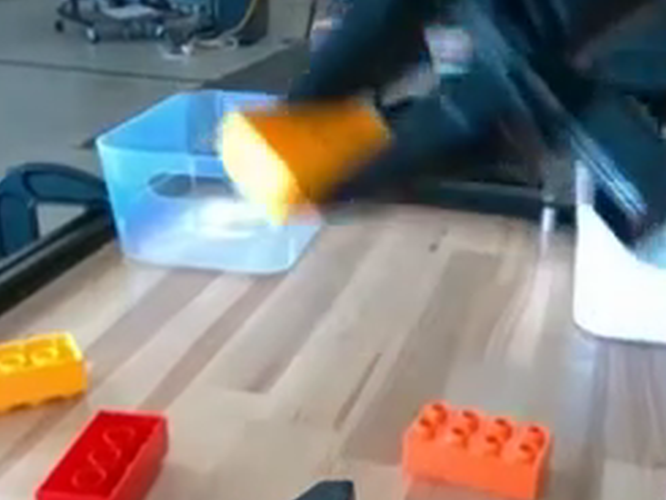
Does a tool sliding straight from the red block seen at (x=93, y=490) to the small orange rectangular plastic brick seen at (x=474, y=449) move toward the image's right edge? Yes
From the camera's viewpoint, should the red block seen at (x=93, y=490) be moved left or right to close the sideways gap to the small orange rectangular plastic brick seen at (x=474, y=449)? Right
